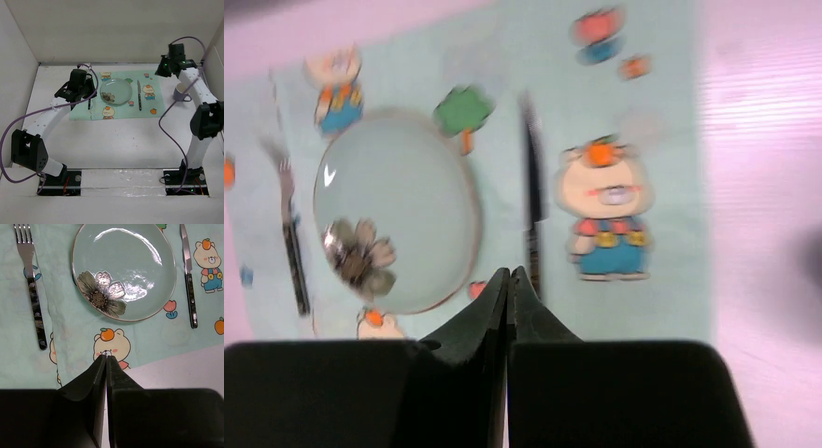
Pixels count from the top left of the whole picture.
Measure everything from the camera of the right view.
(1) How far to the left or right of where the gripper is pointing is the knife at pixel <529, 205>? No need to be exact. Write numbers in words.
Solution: one centimetre right
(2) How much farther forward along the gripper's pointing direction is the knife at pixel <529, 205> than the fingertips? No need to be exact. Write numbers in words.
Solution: fourteen centimetres
